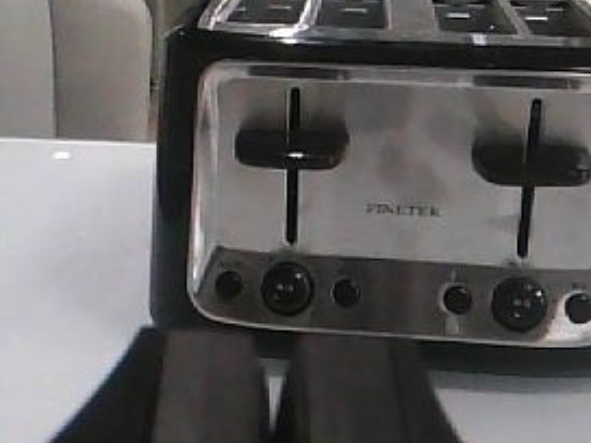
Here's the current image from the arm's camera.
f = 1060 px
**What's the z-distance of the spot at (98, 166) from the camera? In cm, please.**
I'd estimate 85.4 centimeters.

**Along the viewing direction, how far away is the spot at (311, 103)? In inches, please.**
I'd say 19.9 inches.

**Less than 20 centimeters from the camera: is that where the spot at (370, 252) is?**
no

